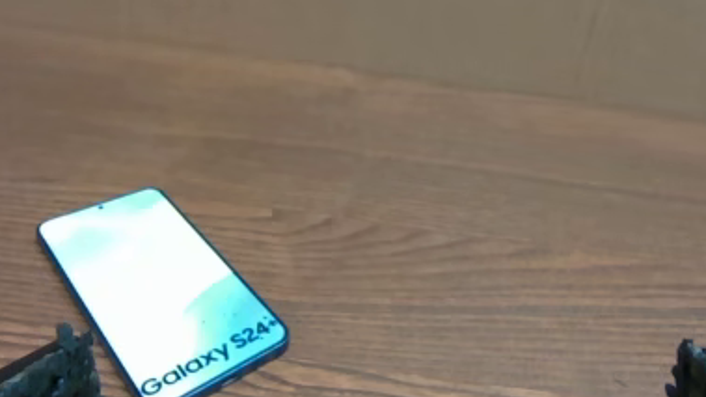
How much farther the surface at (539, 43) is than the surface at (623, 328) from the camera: 24 cm.
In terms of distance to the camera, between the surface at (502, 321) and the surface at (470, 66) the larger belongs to the surface at (470, 66).
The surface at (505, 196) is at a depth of 45 cm.
